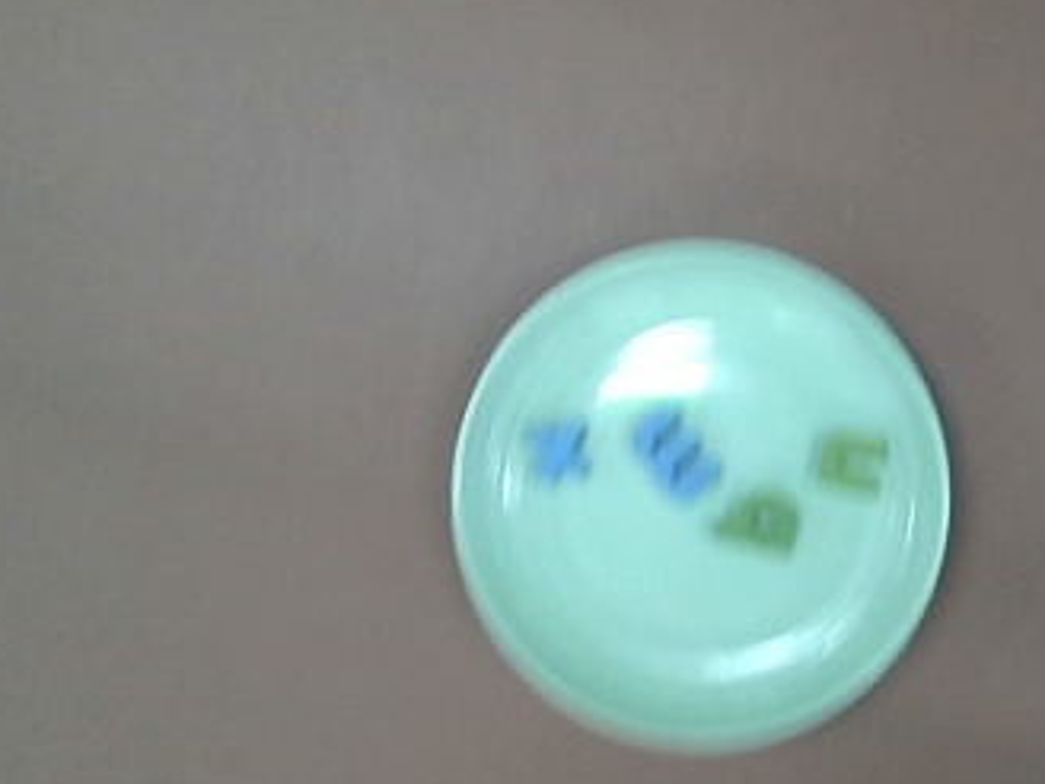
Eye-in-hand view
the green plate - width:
7.8 inches.
